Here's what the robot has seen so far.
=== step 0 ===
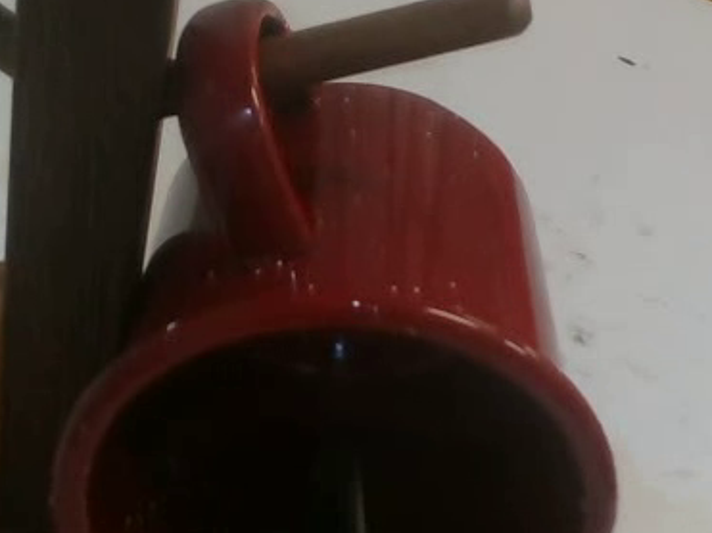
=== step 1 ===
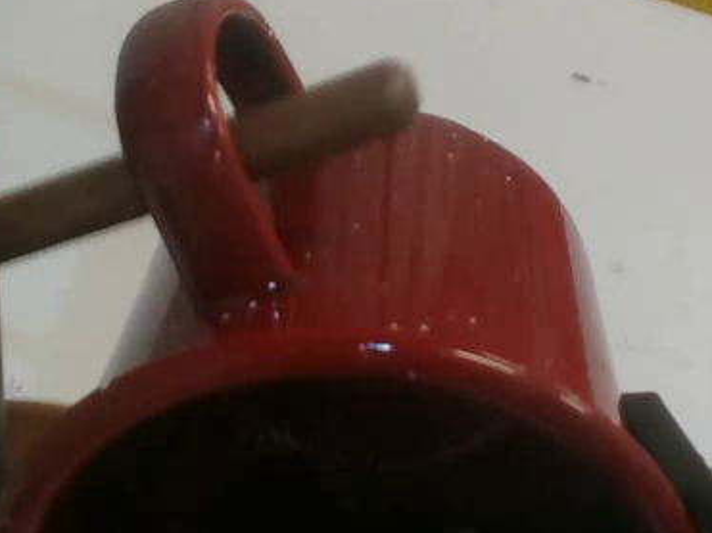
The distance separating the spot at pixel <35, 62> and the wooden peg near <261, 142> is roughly 313mm.
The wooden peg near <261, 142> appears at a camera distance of 154mm.
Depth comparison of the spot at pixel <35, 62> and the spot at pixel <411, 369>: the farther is the spot at pixel <35, 62>.
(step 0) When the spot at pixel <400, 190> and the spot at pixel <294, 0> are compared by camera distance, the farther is the spot at pixel <294, 0>.
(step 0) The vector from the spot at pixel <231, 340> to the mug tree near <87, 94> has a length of 47mm.
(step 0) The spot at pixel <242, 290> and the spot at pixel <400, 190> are 40mm apart.
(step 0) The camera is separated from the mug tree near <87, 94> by 194mm.
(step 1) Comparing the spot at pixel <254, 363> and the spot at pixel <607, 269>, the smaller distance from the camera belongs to the spot at pixel <254, 363>.
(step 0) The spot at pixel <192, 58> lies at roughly 197mm from the camera.
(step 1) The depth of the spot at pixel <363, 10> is 510mm.
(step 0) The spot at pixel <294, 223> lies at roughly 196mm from the camera.
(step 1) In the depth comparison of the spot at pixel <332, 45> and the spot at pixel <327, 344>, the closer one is the spot at pixel <327, 344>.
